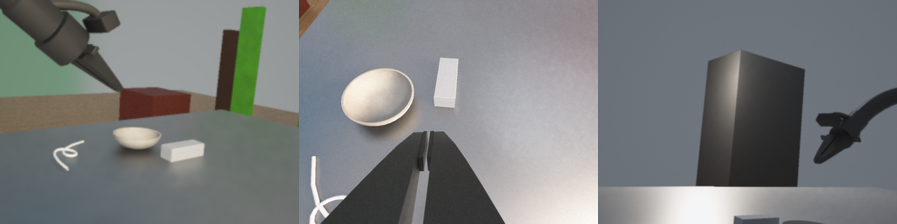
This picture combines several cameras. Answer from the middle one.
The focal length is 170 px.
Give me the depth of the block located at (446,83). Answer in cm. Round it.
28 cm
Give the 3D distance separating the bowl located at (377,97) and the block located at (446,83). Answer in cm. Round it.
12 cm
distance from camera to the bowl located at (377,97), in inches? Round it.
11 in
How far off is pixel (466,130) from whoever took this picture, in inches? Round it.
10 in
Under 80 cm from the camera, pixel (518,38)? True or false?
true
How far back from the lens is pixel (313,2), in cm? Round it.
164 cm
